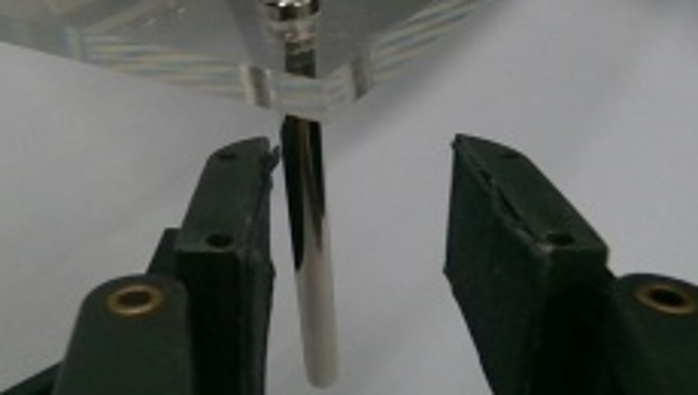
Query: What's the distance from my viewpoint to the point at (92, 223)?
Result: 6in
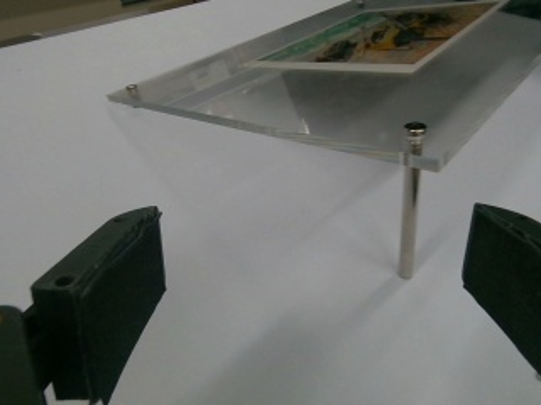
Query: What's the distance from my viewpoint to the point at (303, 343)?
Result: 6in
